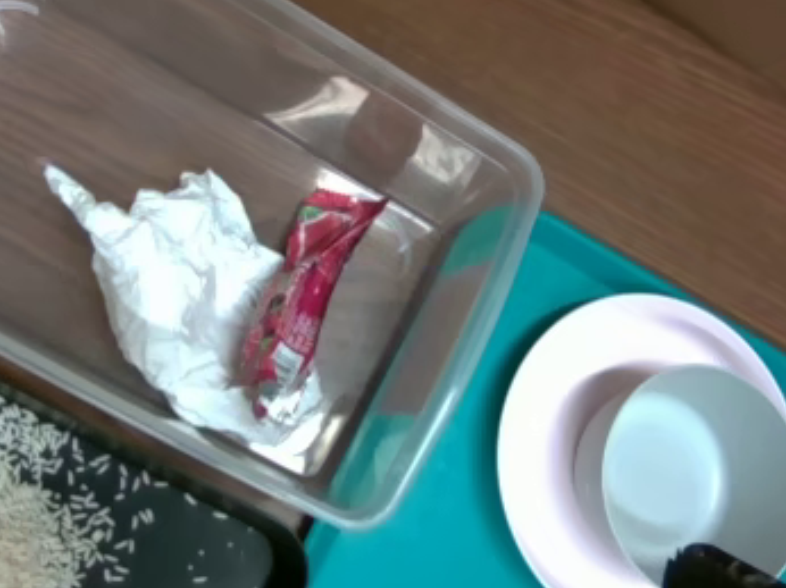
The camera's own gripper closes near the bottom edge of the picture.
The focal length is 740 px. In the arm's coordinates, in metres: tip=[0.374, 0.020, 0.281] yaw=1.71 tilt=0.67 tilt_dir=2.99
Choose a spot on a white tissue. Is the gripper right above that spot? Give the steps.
White tissue: pixel (185, 266)
Where the gripper would land: (185, 482)
Offset right in the picture ~ -0.006 m
Offset up in the picture ~ 0.101 m
Picture right, in the arm's axes = (cos(yaw), sin(yaw)) = (cos(1.71), sin(1.71)) = (-0.139, 0.990)
Picture up, in the arm's axes = (-sin(yaw), cos(yaw)) = (-0.990, -0.139)
Move = offset right * picture right + offset up * picture up = -0.006 * (-0.139, 0.990) + 0.101 * (-0.990, -0.139) = (-0.099, -0.020) m
Target = tip + move = (0.374, 0.020) + (-0.099, -0.020) = (0.275, 0.000) m
Distance to move = sqrt((-0.099)**2 + (-0.020)**2) = 0.101 m
Lined up (within 0.02 m)? 0.101 >= 0.02, so no
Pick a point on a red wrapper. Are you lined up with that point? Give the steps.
Red wrapper: pixel (337, 216)
Where the gripper would land: (185, 482)
Offset right in the picture ~ 0.074 m
Offset up in the picture ~ 0.139 m
Picture right, in the arm's axes = (cos(yaw), sin(yaw)) = (cos(1.71), sin(1.71)) = (-0.139, 0.990)
Picture up, in the arm's axes = (-sin(yaw), cos(yaw)) = (-0.990, -0.139)
Move = offset right * picture right + offset up * picture up = 0.074 * (-0.139, 0.990) + 0.139 * (-0.990, -0.139) = (-0.148, 0.054) m
Target = tip + move = (0.374, 0.020) + (-0.148, 0.054) = (0.226, 0.074) m
Distance to move = sqrt((-0.148)**2 + 0.054**2) = 0.158 m
Lined up (within 0.02 m)? 0.158 >= 0.02, so no
